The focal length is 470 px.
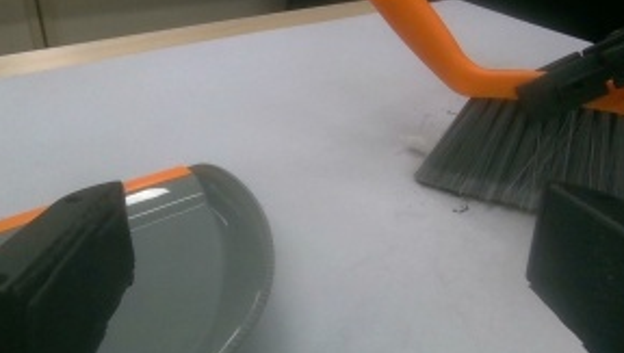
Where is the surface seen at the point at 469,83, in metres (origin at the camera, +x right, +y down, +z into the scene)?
(0.090, -0.054, 0.277)

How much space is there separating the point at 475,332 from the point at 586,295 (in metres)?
0.14

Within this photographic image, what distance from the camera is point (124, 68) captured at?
388 mm

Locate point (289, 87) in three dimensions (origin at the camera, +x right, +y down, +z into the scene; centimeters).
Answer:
(-2.0, -7.5, 39.5)

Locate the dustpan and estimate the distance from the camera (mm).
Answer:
[183,271], 219 mm

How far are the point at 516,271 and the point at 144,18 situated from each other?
154.6 centimetres

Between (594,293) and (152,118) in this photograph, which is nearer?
(594,293)

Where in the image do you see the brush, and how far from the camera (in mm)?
(540, 135), 288 mm

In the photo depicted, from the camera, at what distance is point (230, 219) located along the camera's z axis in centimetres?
24.9

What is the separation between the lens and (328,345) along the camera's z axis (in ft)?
0.65

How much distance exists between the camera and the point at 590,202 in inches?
3.31

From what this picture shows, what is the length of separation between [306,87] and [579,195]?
32.7 cm

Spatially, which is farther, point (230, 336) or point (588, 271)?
point (230, 336)

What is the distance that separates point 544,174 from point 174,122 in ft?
0.80

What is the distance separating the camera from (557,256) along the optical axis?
0.09 meters

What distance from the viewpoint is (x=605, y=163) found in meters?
0.28

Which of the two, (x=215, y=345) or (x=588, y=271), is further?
(x=215, y=345)

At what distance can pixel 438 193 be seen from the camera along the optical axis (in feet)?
0.97

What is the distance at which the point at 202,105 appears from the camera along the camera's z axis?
1.158 feet
